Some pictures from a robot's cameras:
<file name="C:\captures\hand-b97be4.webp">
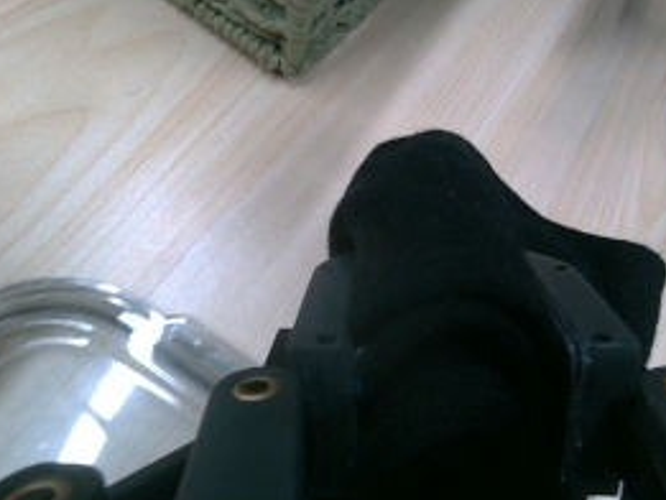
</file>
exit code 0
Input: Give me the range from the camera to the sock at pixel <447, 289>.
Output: The depth is 6.7 cm.
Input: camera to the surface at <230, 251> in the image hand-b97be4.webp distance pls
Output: 15.2 cm.
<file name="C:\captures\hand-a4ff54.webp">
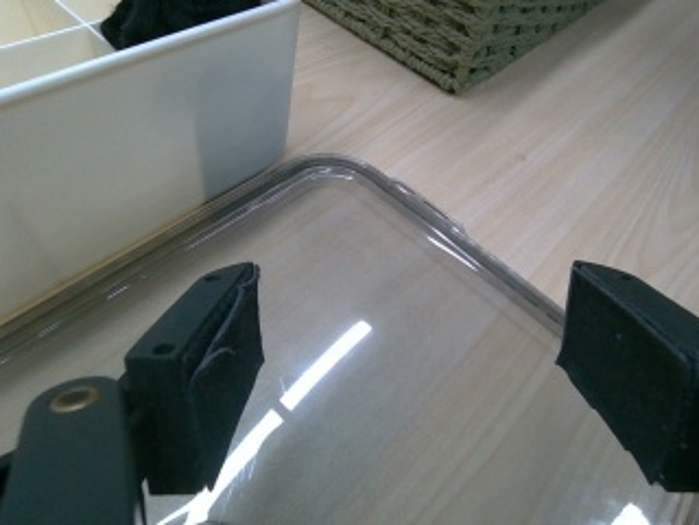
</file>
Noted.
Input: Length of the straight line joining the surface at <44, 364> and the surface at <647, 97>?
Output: approx 34.5 cm
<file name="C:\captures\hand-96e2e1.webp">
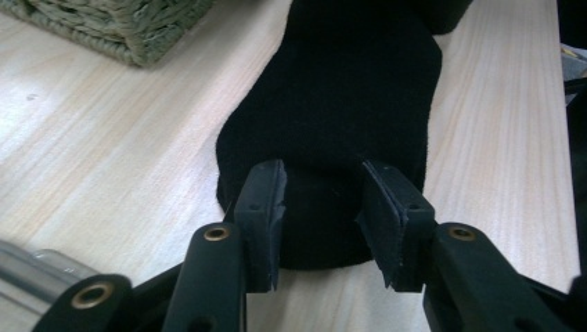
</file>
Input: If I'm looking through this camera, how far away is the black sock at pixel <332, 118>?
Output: Somewhere near 10.5 cm.
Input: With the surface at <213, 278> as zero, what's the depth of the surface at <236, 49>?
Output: The gap is 9.7 cm.
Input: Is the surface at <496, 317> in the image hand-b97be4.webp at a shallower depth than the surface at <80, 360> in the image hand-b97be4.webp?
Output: Yes.
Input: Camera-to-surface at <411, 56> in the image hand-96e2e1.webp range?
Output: Looks like 15.4 cm.
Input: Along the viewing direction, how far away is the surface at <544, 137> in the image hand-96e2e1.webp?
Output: The depth is 15.1 cm.
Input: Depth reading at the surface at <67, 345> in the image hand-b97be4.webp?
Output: I'd estimate 13.1 cm.
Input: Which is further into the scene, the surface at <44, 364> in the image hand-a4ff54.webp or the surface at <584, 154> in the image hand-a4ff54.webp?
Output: The surface at <584, 154> in the image hand-a4ff54.webp is the farther one.
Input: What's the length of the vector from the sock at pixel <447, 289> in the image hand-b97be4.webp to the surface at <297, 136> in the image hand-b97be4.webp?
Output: Roughly 11.5 cm in a straight line.
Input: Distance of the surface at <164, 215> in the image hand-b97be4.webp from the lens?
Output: Depth: 15.2 cm.
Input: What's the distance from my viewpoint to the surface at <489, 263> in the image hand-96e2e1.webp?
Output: 5.7 cm, roughly.
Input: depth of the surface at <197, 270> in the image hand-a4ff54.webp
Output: 17.6 cm, roughly.
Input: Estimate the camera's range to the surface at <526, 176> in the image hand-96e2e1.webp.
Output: It's roughly 13.8 cm from the lens.
